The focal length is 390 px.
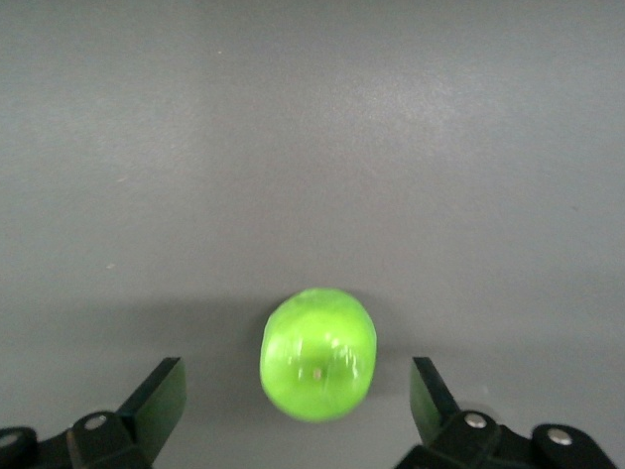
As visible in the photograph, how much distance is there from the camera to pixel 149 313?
11.02 inches

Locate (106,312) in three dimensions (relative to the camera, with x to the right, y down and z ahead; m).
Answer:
(-0.151, 0.058, 0.281)

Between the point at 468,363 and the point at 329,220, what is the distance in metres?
0.145

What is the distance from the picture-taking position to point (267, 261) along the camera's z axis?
275 millimetres

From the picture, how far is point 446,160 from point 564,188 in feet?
0.283

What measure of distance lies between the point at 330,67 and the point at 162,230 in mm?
166

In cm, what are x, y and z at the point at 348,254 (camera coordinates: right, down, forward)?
(2.6, 1.4, 27.4)

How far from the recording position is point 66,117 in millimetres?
273

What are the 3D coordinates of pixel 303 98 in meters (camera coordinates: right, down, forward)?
(-0.007, -0.095, 0.268)

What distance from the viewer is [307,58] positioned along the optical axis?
0.876ft

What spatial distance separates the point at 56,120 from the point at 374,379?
0.970 feet

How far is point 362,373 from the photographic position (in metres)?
0.209

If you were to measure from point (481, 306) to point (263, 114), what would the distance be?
0.207m

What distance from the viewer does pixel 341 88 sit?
268mm

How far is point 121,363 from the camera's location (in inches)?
11.12

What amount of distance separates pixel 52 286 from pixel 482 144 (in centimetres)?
32.7

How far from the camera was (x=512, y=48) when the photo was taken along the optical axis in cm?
26.3

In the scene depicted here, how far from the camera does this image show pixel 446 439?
97mm
